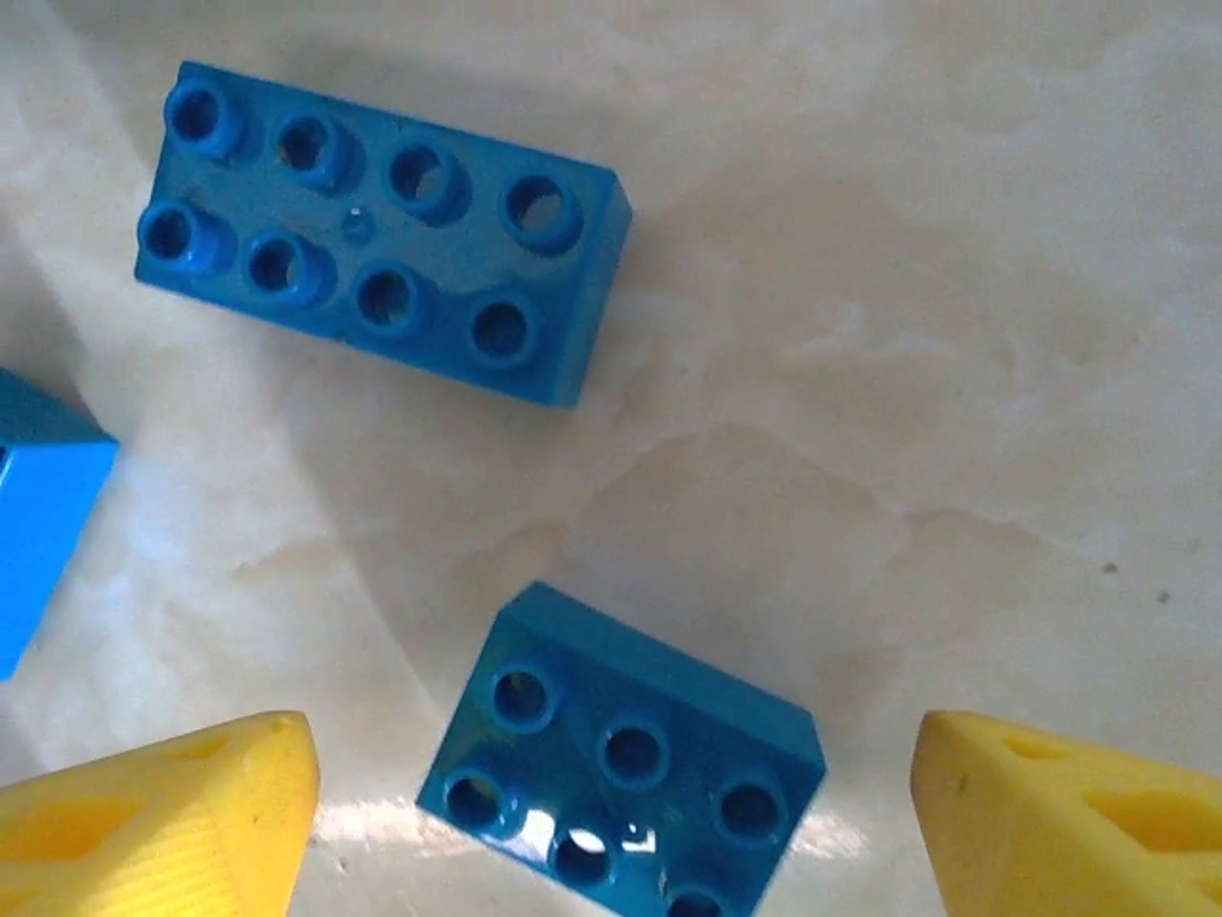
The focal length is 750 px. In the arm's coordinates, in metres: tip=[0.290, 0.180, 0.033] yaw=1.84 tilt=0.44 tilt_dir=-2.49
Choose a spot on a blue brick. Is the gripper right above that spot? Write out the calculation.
Blue brick: at (621, 767)
Spot straight below the gripper: (619, 742)
Gap right in the picture ≈ 0.000 m
Gap up in the picture ≈ -0.004 m
Picture right, in the arm's axes = (cos(yaw), sin(yaw)) = (cos(1.84), sin(1.84)) = (-0.266, 0.964)
Picture up, in the arm's axes = (-sin(yaw), cos(yaw)) = (-0.964, -0.266)
Move = gap right × picture right + gap up × picture up = 0.000 × (-0.266, 0.964) + (-0.004) × (-0.964, -0.266) = (0.004, 0.001) m
New position = tip + move = (0.290, 0.180) + (0.004, 0.001) = (0.294, 0.181) m
Length of the move = √(0.004² + 0.001²) = 0.004 m
Lined up (within 0.02 m)? 0.004 < 0.02, so yes
